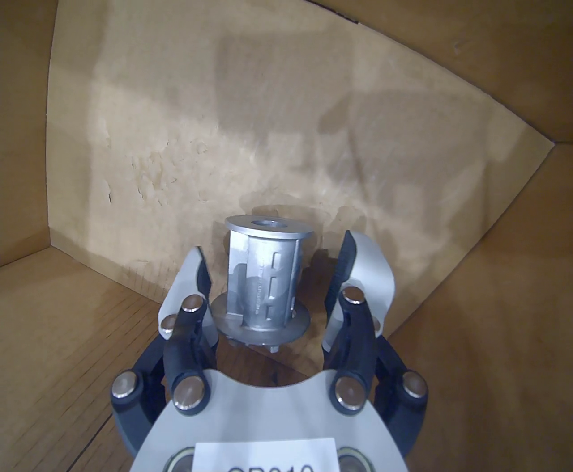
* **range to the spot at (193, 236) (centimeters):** 15
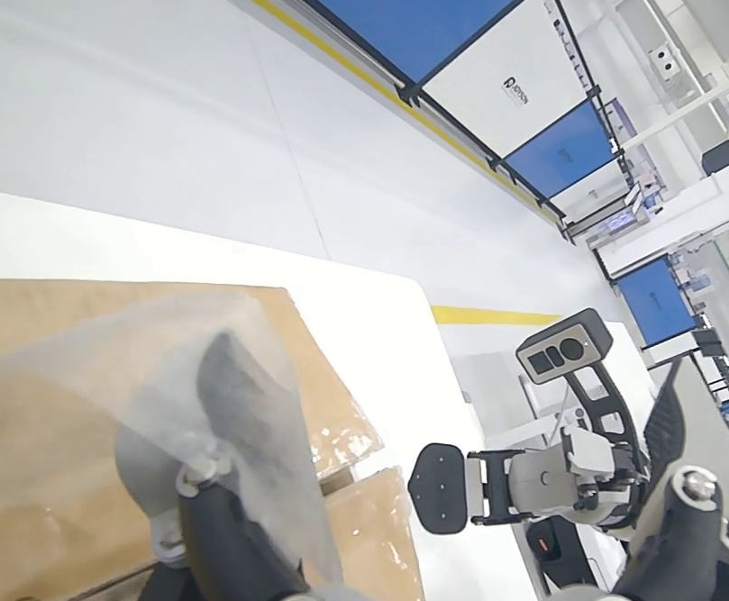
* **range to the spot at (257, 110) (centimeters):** 178
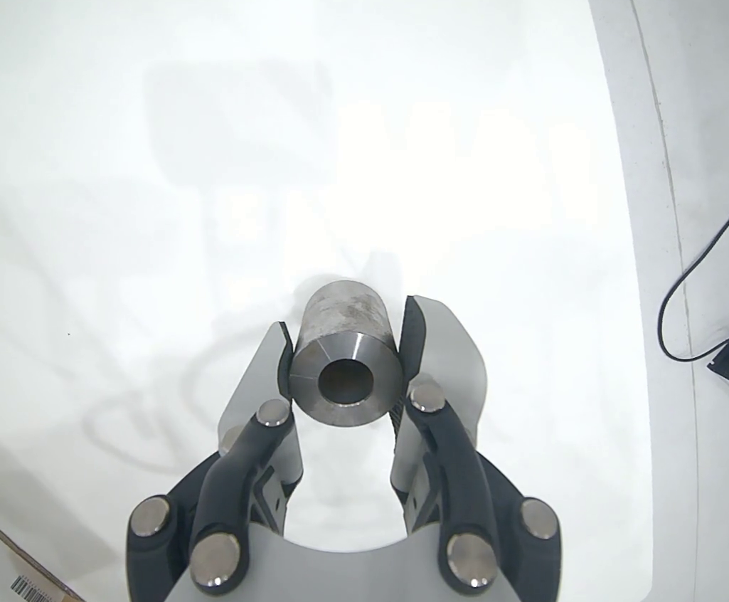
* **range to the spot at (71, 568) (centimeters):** 22
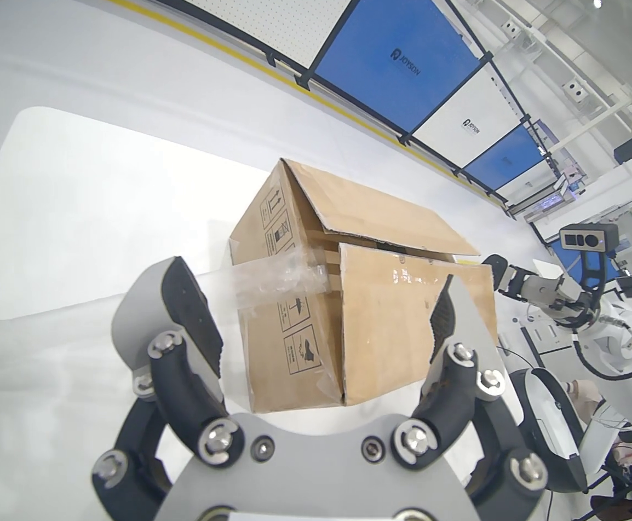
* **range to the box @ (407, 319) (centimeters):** 24
